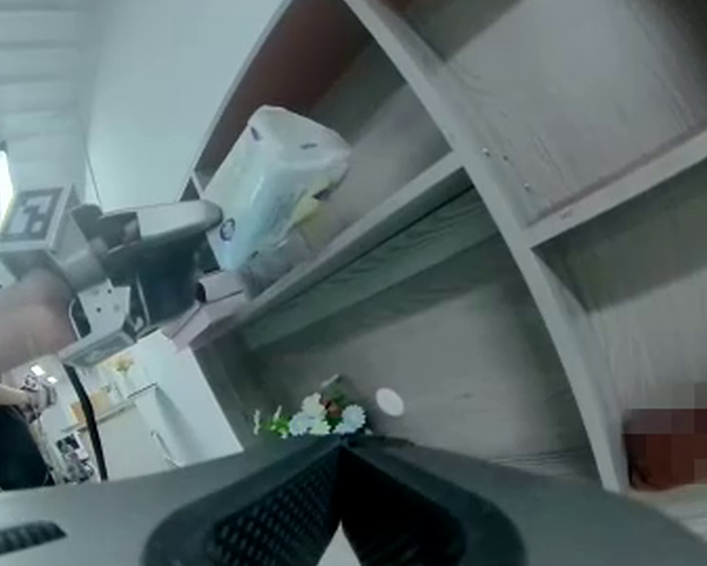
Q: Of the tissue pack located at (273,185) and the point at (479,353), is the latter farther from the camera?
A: Yep
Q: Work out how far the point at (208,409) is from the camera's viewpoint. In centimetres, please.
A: It's about 112.1 cm away.
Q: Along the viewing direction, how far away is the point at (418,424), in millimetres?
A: Approximately 458 mm.
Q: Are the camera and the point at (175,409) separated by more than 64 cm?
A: Yep
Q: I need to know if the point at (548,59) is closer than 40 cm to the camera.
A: Yep
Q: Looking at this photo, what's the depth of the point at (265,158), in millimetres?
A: Close to 229 mm.
